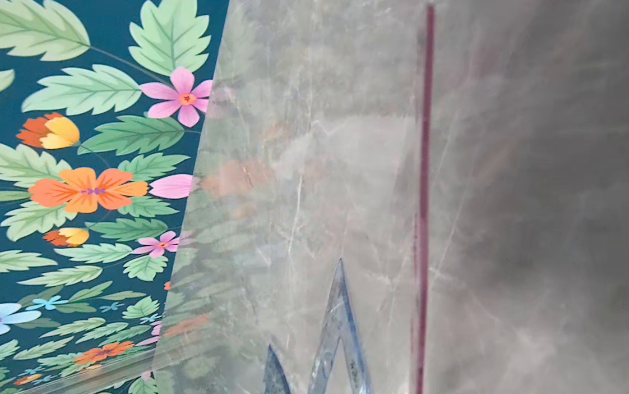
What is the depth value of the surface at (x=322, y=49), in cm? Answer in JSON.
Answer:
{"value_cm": 18}
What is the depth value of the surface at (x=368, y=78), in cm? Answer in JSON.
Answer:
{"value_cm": 15}
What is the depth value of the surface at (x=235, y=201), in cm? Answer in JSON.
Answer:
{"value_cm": 30}
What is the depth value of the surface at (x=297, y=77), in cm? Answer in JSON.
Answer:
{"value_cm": 20}
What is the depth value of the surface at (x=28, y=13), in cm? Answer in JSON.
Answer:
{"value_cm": 27}
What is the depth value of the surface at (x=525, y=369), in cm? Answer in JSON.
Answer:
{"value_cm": 10}
